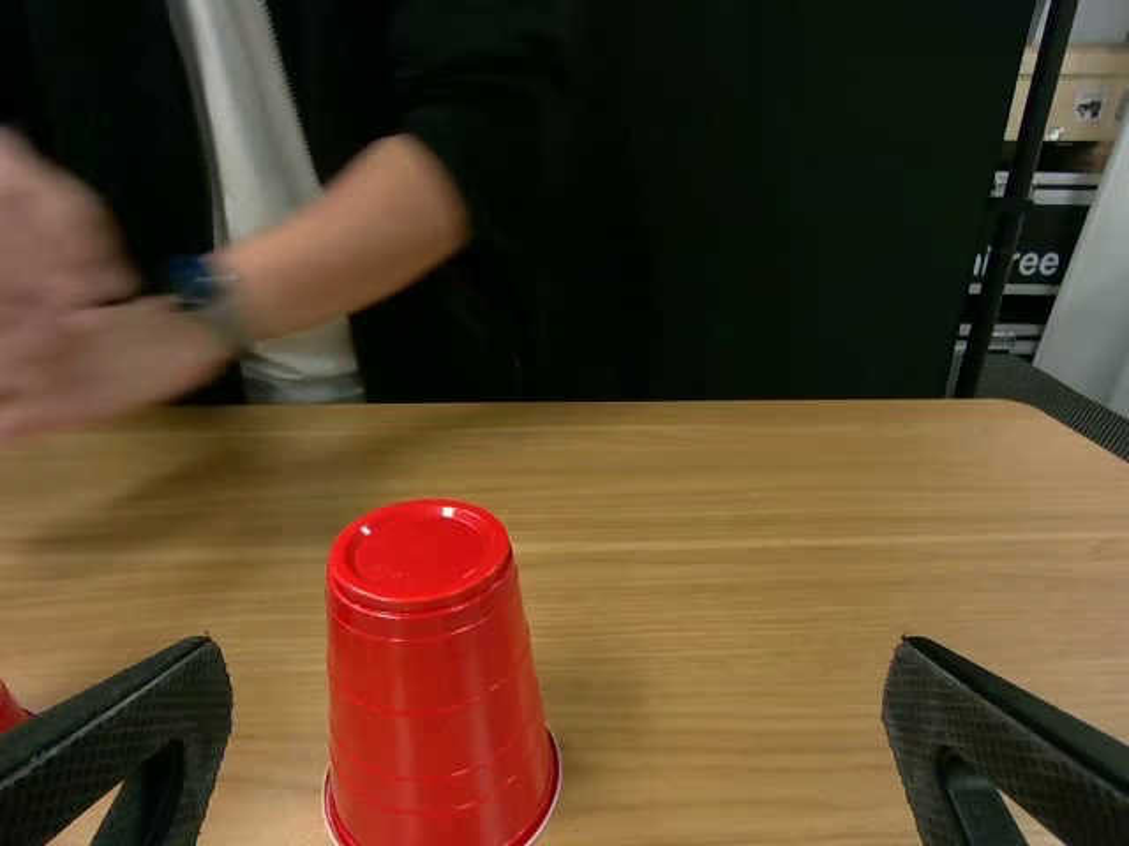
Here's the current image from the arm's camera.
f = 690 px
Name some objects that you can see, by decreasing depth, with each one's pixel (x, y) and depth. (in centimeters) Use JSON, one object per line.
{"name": "black pole", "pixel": [1054, 46], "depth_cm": 72.2}
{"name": "wristwatch", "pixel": [196, 286], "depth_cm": 41.4}
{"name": "red plastic cup", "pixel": [440, 735], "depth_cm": 21.5}

